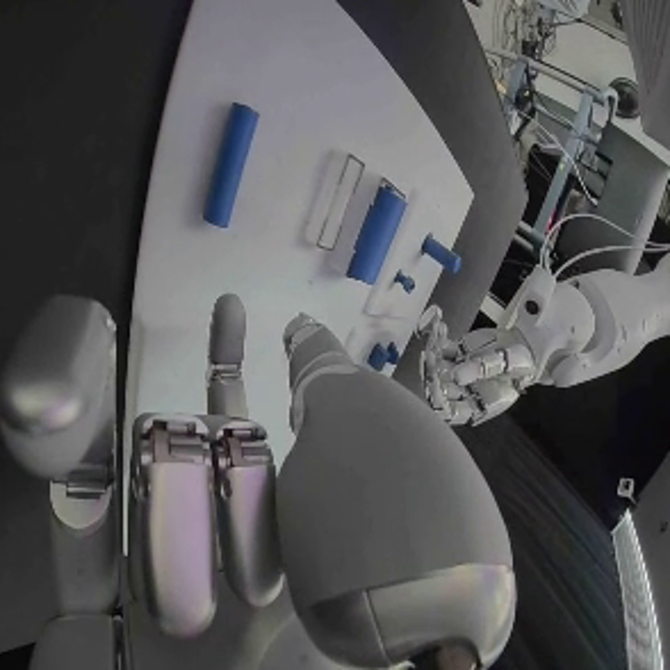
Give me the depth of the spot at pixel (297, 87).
16.0 cm
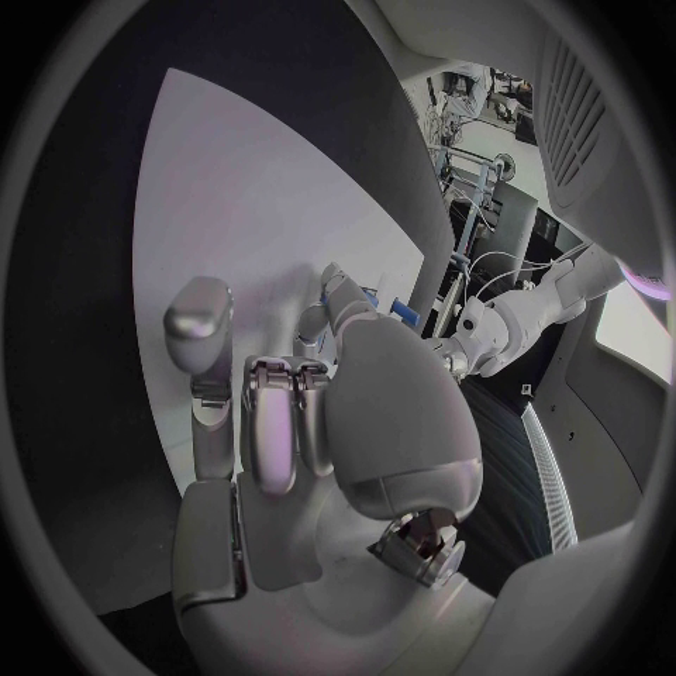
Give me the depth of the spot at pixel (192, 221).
6.9 cm
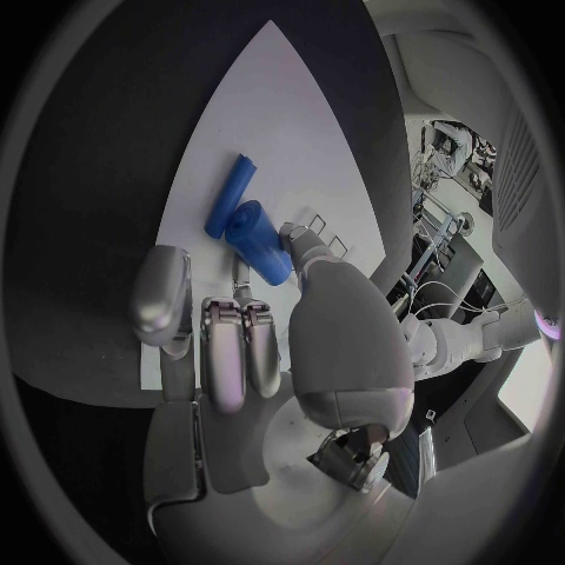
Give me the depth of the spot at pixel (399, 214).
25.9 cm
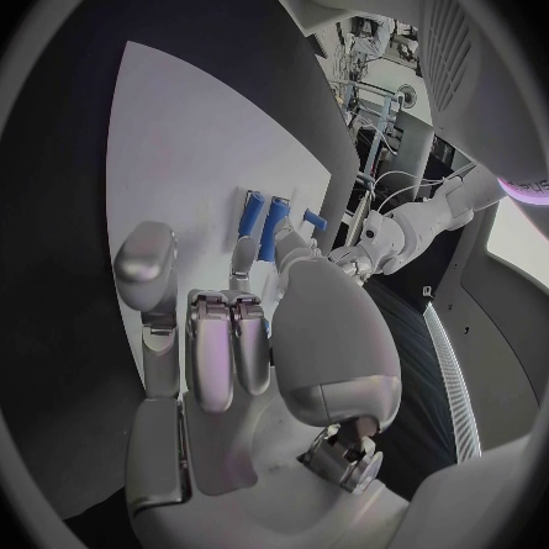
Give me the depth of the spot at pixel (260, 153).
15.9 cm
